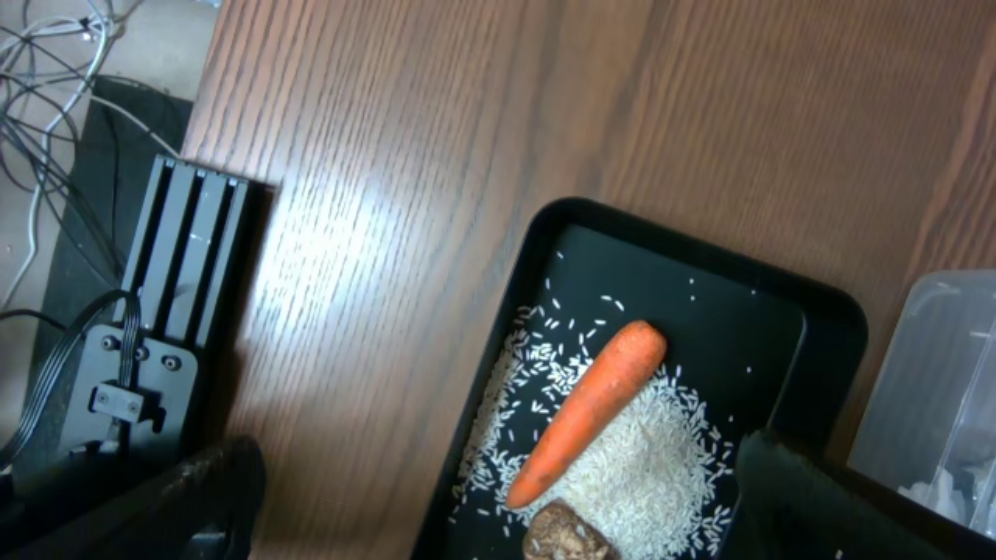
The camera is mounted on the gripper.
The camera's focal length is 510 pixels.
camera range to the black tray (centimeters) = 30
longest extent of the carrot (centimeters) = 13
the carrot depth estimate (centimeters) = 28
the black tray near <766, 321> ↔ the carrot near <620, 372> distance (centimeters) = 10
